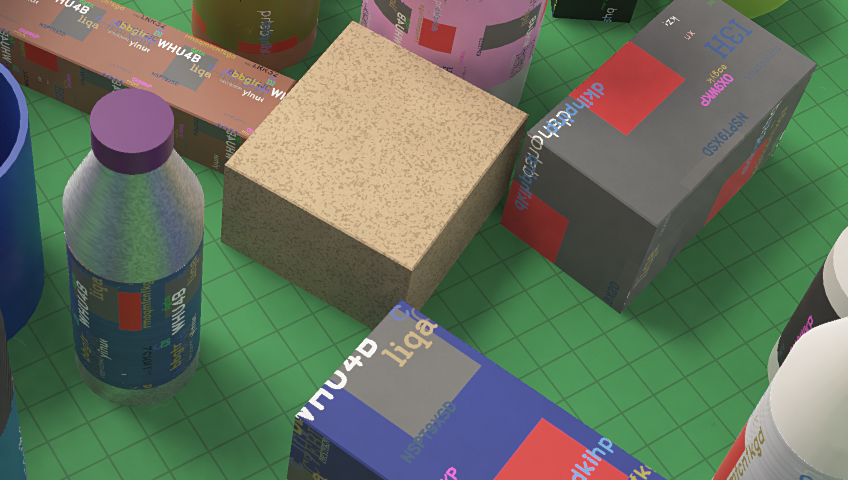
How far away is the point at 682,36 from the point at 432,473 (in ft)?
0.872

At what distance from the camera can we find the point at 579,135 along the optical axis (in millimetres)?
732

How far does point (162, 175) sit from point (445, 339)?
0.141 m

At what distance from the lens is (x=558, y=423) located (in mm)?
651

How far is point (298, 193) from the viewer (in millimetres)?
707

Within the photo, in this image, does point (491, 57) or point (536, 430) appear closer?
point (536, 430)

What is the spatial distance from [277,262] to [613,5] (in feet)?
0.807

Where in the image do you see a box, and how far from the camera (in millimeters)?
(370,176), 717 millimeters

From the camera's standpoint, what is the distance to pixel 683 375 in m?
0.752

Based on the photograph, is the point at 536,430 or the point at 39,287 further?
the point at 39,287

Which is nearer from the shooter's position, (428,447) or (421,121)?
(428,447)

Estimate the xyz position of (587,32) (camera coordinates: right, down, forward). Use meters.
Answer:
(0.087, -0.111, 0.868)

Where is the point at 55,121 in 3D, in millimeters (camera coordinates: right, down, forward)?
(-179, -58, 788)

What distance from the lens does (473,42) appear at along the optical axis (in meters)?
0.751

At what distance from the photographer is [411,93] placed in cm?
74.8

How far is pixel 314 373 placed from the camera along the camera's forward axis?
2.383ft

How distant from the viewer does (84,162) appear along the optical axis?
2.004 feet
